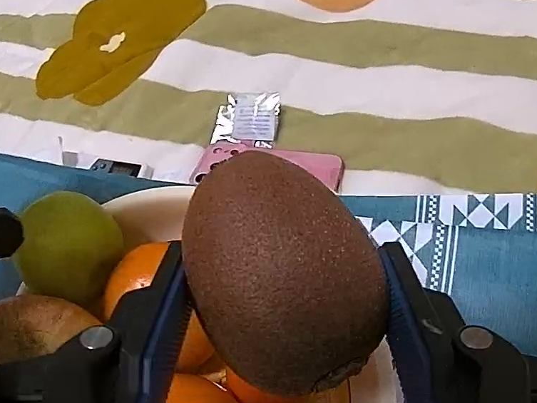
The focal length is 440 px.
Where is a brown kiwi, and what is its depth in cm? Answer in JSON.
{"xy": [283, 272], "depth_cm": 9.1}
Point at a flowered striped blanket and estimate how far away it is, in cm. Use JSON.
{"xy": [453, 5], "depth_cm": 50.1}
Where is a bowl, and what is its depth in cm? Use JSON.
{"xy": [152, 215], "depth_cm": 21.1}
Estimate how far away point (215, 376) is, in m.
0.184
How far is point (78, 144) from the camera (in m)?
0.518
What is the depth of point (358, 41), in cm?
51.4
